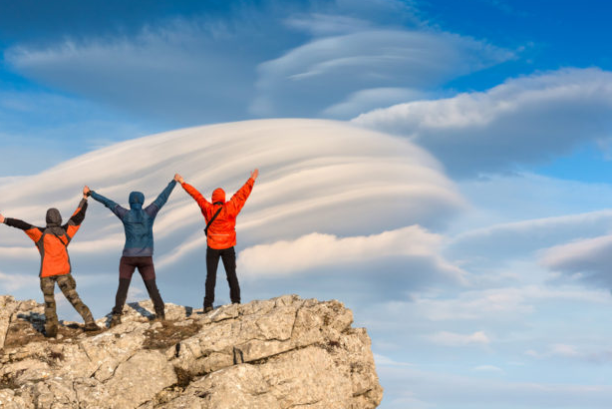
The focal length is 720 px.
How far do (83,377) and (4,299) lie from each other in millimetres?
11469

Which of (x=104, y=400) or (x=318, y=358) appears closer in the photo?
(x=104, y=400)

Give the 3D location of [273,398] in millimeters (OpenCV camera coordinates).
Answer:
(-1154, 6908, 25534)

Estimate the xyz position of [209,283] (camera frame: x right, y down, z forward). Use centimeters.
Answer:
(-414, 342, 3089)

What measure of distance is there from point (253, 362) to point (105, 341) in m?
5.72

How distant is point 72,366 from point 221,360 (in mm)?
5364

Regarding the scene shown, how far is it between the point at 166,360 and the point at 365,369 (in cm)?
783

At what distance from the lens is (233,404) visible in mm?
24710

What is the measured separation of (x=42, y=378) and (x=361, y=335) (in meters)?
12.4

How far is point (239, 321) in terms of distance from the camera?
91.5 ft

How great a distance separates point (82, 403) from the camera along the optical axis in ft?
72.8

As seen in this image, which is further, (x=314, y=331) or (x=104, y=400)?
(x=314, y=331)

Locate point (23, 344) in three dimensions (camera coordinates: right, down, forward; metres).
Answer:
(-10.89, 5.40, 27.75)

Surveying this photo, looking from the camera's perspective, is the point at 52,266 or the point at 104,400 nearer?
the point at 104,400

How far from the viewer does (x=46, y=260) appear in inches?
1115

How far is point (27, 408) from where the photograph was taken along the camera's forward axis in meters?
21.2

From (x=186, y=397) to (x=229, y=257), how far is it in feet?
24.4

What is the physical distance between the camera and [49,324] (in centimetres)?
2826

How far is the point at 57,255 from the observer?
28475 mm

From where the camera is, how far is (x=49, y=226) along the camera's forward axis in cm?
2852

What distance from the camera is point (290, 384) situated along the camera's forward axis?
26.1m
